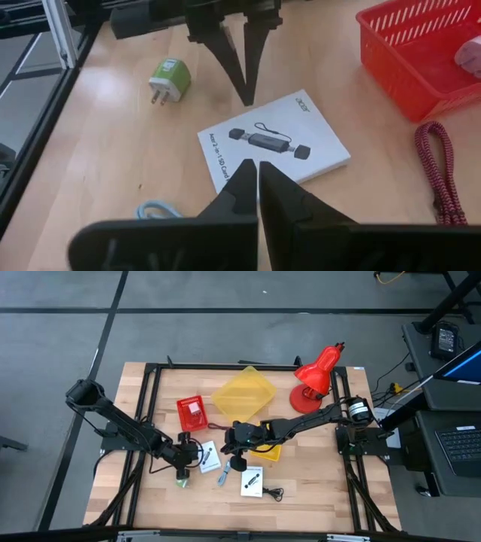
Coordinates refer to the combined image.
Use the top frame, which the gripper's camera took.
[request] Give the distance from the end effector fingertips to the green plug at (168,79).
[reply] 20.0 centimetres
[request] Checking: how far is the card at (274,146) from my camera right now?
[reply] 22.1 centimetres
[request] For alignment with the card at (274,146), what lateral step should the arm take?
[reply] right 2.0 centimetres
